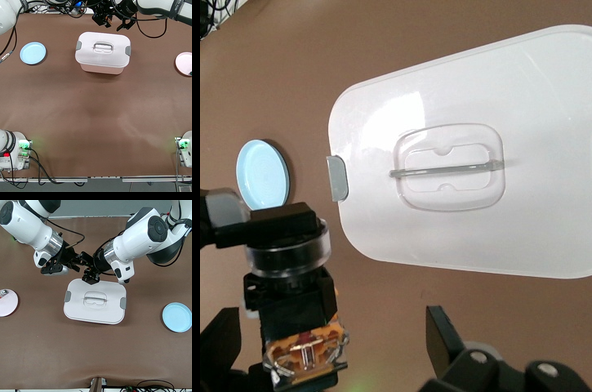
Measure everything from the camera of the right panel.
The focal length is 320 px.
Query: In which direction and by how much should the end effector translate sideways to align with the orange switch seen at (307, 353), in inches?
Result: 1.0in left
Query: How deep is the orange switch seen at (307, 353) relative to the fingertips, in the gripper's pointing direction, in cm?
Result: 8.6cm
